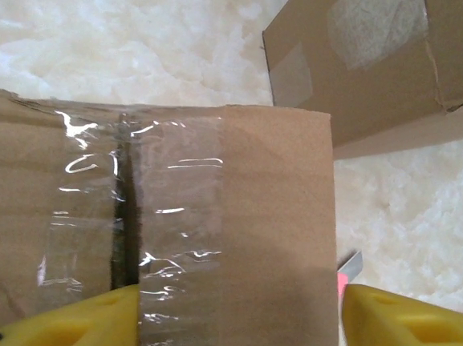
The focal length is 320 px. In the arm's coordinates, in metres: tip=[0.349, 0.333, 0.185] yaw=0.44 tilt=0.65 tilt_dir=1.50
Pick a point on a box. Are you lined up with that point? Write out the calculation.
Box: pixel (401, 61)
Spot straight below the gripper: (238, 293)
Offset right in the image ≈ 0.099 m
Offset up in the image ≈ 0.106 m
Image right, in the arm's axes = (cos(yaw), sin(yaw)) = (cos(0.44), sin(0.44)) = (0.905, 0.426)
Image up, in the arm's axes = (-sin(yaw), cos(yaw)) = (-0.426, 0.905)
Move = offset right × image right + offset up × image up = 0.099 × (0.905, 0.426) + 0.106 × (-0.426, 0.905) = (0.044, 0.138) m
New position = tip + move = (0.349, 0.333) + (0.044, 0.138) = (0.393, 0.471) m
Length of the move = √(0.044² + 0.138²) = 0.145 m
Lined up (within 0.02 m)? 0.145 ≥ 0.02, so no
